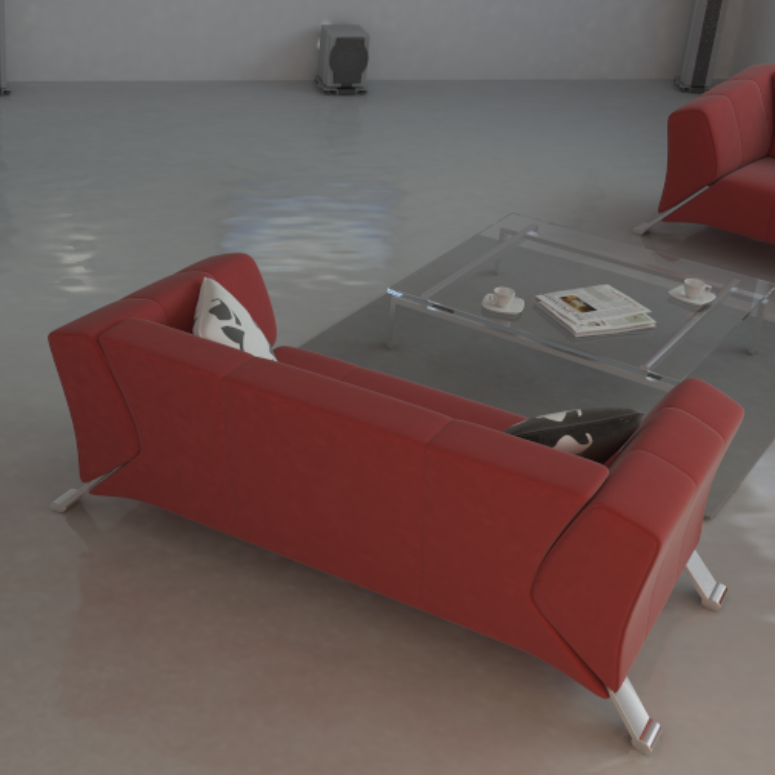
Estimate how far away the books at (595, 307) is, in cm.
514.9
